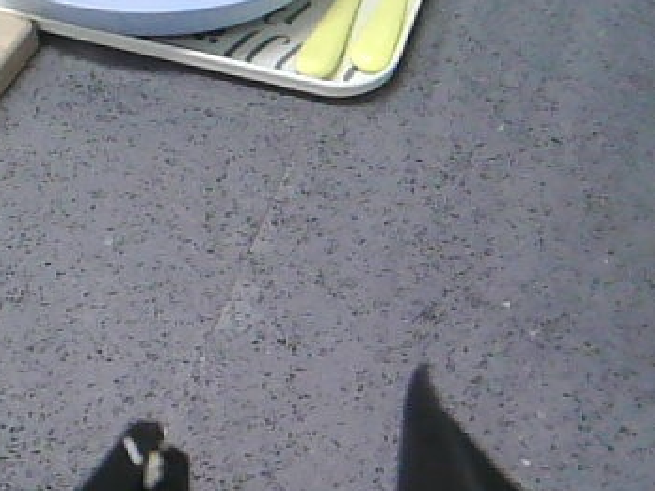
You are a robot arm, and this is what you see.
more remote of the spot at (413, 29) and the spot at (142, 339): The spot at (413, 29).
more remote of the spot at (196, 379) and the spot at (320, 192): The spot at (320, 192).
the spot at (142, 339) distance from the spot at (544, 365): 16 centimeters.
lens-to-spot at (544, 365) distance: 38 centimeters.
